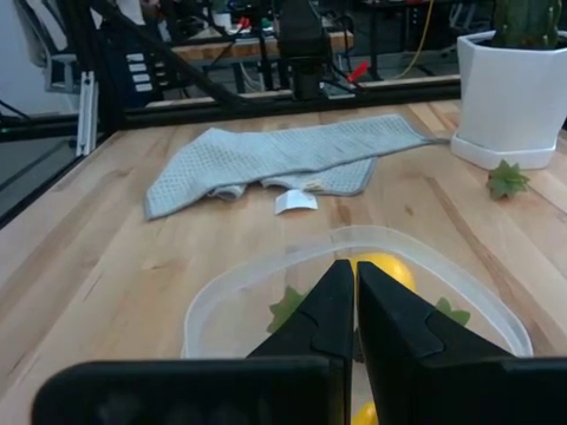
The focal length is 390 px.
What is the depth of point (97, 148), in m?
0.63
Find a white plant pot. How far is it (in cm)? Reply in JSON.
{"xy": [521, 83], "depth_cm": 40.2}
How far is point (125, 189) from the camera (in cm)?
48.6
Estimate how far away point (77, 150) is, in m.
0.61
